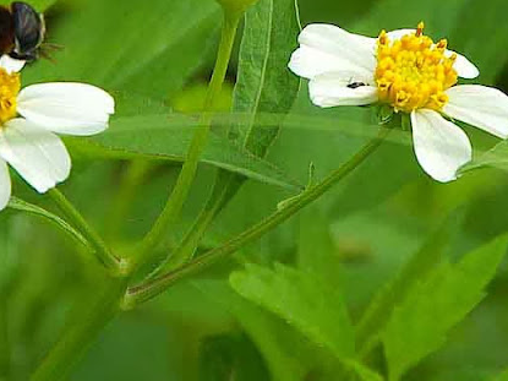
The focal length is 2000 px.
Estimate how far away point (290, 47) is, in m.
0.241
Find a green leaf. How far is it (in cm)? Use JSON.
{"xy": [268, 44], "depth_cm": 24.2}
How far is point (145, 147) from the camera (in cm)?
23.1
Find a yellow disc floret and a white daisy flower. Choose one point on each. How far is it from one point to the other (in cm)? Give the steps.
Yellow disc floret: pixel (414, 71), depth ≈ 23.3 cm
White daisy flower: pixel (407, 87), depth ≈ 23.1 cm
Difference across the image ≈ 0.2 cm
Depth difference = 23.3 - 23.1 = 0.2 cm
Total distance = √(difference across the image² + depth difference²) = √(0.2² + 0.2²) = 0.3 cm
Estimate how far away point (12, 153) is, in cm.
22.7
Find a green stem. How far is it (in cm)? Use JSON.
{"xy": [250, 233], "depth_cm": 23.2}
